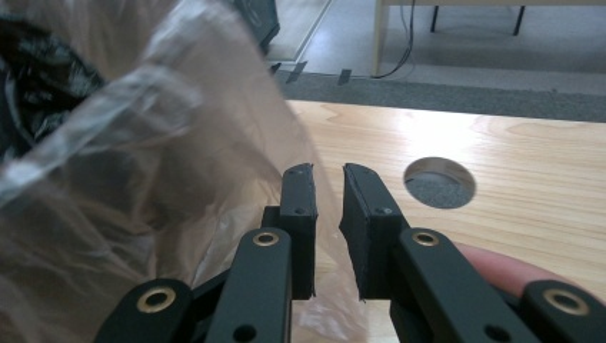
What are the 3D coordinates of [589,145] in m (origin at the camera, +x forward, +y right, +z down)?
(0.237, 0.221, -0.020)

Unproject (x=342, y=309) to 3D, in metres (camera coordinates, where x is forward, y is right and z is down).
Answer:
(0.175, 0.022, 0.078)

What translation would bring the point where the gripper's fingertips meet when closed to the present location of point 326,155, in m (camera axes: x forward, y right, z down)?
(0.146, 0.011, -0.020)

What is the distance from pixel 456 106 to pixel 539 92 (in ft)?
1.194

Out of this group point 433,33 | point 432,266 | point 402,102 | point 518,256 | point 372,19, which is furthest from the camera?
point 372,19

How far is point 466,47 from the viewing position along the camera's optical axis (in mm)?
1584

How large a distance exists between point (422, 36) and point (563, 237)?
5.841 feet

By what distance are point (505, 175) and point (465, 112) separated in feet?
3.833

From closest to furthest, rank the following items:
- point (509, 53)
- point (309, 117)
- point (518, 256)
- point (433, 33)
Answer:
point (518, 256), point (309, 117), point (509, 53), point (433, 33)

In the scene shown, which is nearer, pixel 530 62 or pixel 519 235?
pixel 519 235

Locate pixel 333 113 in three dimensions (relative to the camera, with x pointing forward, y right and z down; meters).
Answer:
(0.296, 0.030, -0.055)

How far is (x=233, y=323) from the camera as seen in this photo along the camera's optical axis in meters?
0.048

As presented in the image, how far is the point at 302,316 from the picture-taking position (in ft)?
0.571

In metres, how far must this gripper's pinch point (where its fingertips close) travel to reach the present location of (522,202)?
0.172

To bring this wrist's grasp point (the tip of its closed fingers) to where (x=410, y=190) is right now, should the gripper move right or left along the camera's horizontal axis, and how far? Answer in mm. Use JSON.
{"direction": "right", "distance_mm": 71}

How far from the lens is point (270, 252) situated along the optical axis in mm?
66

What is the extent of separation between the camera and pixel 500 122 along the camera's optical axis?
0.867ft

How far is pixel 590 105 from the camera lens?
3.971ft

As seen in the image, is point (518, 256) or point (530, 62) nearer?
point (518, 256)

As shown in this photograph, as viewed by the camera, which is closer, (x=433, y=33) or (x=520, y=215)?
(x=520, y=215)

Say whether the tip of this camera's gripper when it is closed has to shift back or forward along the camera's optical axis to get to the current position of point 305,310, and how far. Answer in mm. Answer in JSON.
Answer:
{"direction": "forward", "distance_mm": 64}

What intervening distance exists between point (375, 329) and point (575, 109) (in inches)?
58.77

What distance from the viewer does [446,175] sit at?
0.772 feet

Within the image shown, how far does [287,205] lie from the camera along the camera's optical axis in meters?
0.081

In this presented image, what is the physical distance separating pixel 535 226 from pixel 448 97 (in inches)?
49.90

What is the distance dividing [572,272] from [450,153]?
10.7 cm

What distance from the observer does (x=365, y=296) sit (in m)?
0.081
